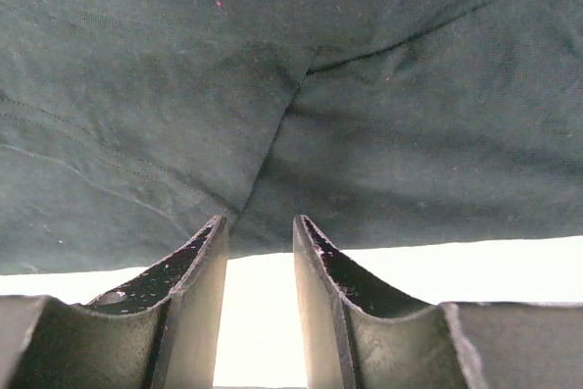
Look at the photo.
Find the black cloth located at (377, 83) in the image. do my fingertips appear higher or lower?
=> lower
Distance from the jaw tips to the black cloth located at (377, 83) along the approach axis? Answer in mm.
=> approx. 21 mm
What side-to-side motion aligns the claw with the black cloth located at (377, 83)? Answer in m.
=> 0.039 m right
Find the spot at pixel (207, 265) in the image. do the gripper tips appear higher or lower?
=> higher
